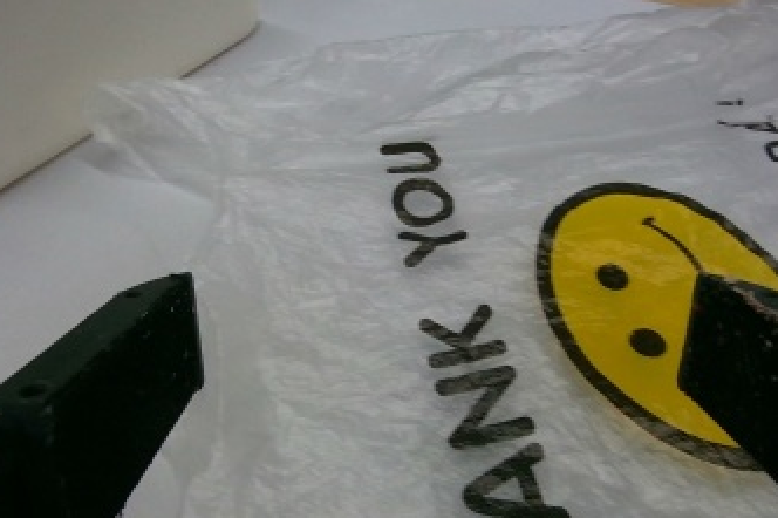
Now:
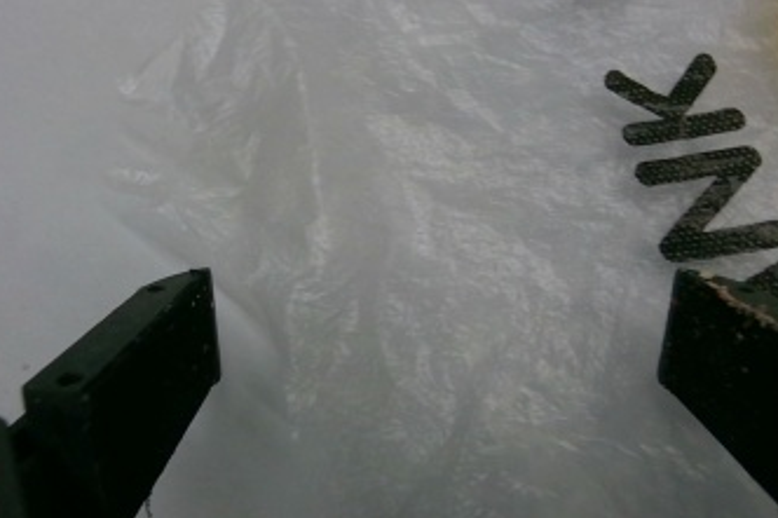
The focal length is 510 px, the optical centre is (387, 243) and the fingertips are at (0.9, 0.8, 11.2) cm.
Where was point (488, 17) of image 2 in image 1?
[346, 287]
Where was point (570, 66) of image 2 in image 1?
[397, 317]
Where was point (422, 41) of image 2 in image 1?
[301, 305]
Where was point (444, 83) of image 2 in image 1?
[312, 333]
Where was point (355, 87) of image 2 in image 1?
[254, 342]
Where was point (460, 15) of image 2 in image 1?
[328, 286]
